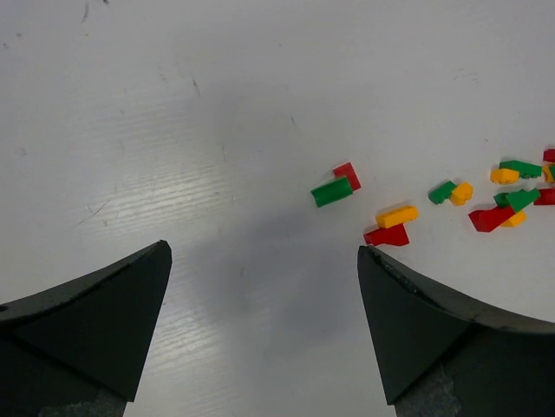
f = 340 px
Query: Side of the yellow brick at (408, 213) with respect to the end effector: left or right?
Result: right
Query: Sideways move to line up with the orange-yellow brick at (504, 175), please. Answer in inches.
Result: right by 8.4in
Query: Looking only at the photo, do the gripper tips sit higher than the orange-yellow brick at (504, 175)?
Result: no
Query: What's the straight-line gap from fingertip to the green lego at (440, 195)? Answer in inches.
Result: ~8.6in
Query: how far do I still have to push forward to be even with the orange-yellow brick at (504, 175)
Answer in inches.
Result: ~5.6in
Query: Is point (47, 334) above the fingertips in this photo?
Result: no
